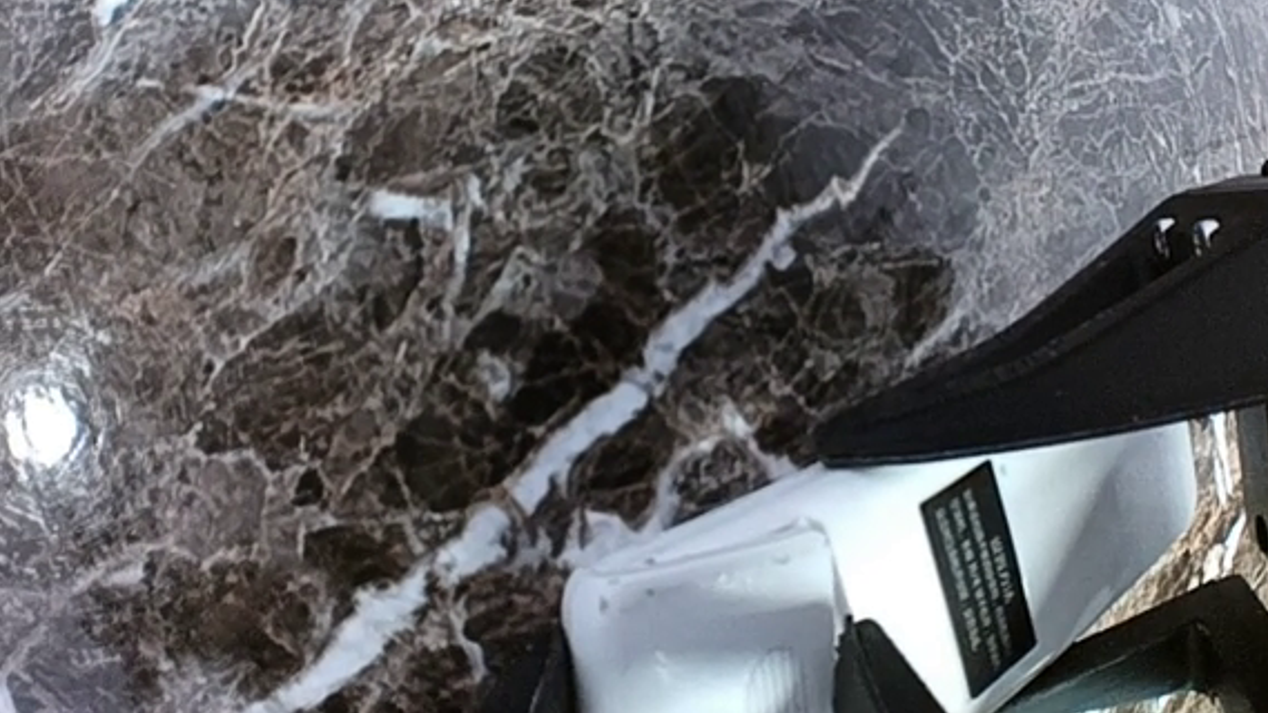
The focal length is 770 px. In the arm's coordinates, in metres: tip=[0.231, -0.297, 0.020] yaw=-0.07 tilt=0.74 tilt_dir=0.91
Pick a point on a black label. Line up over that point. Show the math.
Black label: pixel (968, 529)
Going straight down, the gripper lands at: (707, 657)
Gap right in the picture: about 0.042 m
Gap up in the picture: about 0.013 m
Picture right, in the arm's axes = (cos(yaw), sin(yaw)) = (cos(-0.07), sin(-0.07)) = (0.998, -0.070)
Picture up, in the arm's axes = (-sin(yaw), cos(yaw)) = (0.070, 0.998)
Move = gap right * picture right + gap up * picture up = 0.042 * (0.998, -0.070) + 0.013 * (0.070, 0.998) = (0.043, 0.010) m
Goal = tip + move = (0.231, -0.297) + (0.043, 0.010) = (0.274, -0.287) m
Distance to move = sqrt(0.043^2 + 0.010^2) = 0.044 m
Lined up before the move (within 0.02 m)? 0.044 >= 0.02, so no
